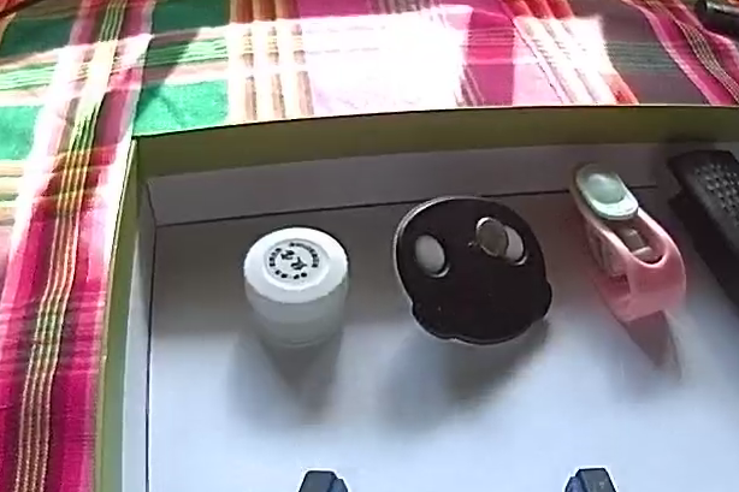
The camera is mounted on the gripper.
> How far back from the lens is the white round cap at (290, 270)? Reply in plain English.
Looks like 185 mm.
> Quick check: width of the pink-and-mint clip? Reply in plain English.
Maybe 22 mm.
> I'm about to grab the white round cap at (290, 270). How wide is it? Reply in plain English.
Looks like 26 mm.
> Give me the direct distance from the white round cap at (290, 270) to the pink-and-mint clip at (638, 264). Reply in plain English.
I get 92 mm.
